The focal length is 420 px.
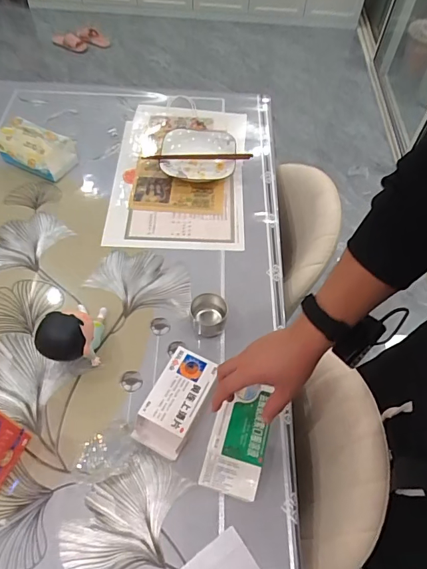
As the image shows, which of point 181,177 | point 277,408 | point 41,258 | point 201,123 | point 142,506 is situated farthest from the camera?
point 201,123

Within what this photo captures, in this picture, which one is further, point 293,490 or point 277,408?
point 293,490

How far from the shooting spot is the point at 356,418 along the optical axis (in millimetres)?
656

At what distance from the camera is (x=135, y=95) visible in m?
1.190

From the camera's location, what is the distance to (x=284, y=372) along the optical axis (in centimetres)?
52.8

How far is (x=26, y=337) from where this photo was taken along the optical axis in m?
0.741

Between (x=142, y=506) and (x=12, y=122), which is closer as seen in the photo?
(x=142, y=506)

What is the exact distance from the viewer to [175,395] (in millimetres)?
658

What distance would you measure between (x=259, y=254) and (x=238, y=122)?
1.524ft

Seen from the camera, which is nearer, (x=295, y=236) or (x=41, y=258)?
(x=41, y=258)

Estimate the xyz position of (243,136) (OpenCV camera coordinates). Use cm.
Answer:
(8.0, -40.0, 112.2)

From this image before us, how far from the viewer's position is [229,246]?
875 mm

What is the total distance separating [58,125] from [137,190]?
1.117 ft

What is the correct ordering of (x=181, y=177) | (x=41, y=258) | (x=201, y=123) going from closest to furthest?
(x=41, y=258) < (x=181, y=177) < (x=201, y=123)

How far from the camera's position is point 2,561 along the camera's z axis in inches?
22.02

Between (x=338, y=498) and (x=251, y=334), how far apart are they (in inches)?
11.71

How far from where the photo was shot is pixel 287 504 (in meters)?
0.604

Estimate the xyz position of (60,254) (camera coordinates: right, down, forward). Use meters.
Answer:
(-0.314, -0.062, 0.849)

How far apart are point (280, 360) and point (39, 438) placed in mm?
398

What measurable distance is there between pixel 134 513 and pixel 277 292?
0.450 metres

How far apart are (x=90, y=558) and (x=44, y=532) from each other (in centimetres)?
7.6

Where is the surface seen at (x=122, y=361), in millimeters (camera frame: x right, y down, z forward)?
(-159, 134, 720)

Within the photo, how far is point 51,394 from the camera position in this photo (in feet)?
2.230
